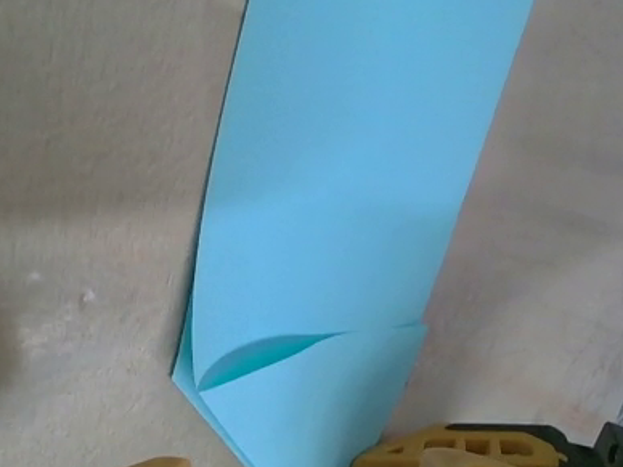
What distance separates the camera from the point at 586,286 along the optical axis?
35.8 cm

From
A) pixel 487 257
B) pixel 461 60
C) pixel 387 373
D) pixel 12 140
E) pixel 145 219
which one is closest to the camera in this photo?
pixel 12 140

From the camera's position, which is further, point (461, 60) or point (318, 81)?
point (461, 60)

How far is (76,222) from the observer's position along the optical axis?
0.311 ft

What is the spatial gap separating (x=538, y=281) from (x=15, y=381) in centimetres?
24.1

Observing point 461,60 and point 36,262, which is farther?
point 461,60

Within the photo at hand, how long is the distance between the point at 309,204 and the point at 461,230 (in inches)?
3.22

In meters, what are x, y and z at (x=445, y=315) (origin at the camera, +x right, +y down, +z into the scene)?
(0.046, 0.028, 0.215)

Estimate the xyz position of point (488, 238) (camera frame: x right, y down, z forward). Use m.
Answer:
(0.063, 0.002, 0.223)

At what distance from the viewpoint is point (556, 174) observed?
25.5cm

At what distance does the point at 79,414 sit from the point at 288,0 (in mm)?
82

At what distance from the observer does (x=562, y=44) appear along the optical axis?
21.6cm

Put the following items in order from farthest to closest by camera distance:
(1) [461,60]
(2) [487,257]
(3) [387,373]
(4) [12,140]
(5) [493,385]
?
(5) [493,385] > (2) [487,257] > (3) [387,373] > (1) [461,60] > (4) [12,140]

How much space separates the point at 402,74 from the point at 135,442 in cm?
9.9

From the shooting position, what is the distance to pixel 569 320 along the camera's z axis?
1.163 feet

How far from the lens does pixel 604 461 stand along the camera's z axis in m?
0.197

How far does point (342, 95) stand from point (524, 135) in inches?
4.20

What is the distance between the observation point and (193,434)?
133 mm

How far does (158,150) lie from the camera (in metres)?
0.102

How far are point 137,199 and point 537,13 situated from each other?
0.146 metres

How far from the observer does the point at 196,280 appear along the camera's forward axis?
0.118 m

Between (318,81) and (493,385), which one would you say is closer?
(318,81)

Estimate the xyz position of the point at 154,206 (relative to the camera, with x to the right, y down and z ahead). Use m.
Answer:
(-0.026, -0.005, 0.105)
